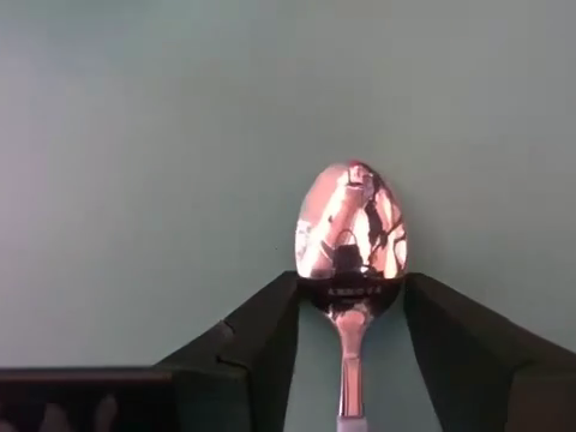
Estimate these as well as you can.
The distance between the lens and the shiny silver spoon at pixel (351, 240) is 0.093 meters.
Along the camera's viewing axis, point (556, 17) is 0.096 meters out.
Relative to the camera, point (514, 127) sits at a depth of 0.099 meters.
